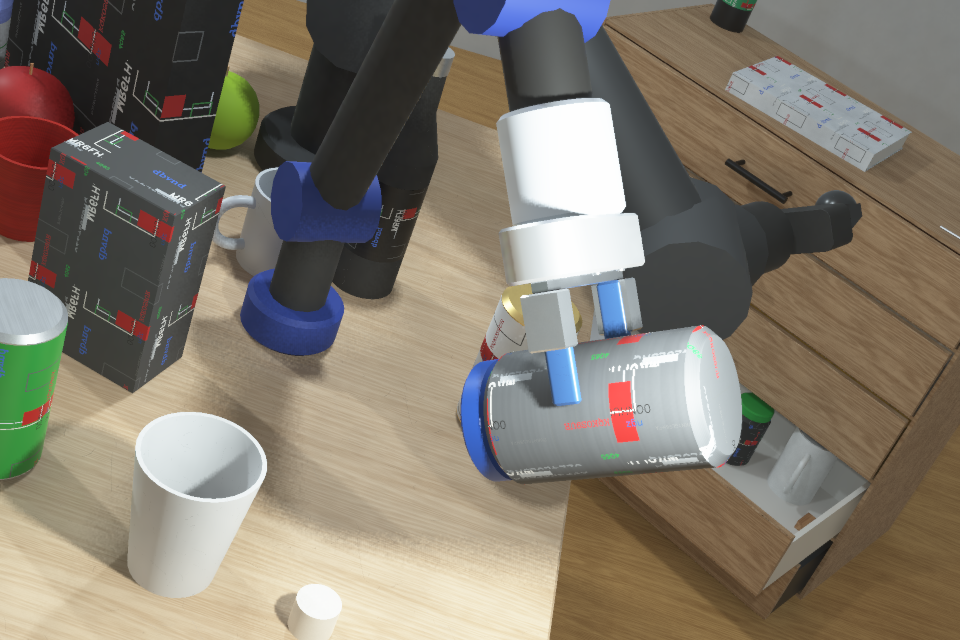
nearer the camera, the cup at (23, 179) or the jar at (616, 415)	The jar
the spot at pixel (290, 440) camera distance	103.1 cm
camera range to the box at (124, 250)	96.1 cm
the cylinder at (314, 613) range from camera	86.9 cm
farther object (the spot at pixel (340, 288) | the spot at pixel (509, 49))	The spot at pixel (340, 288)
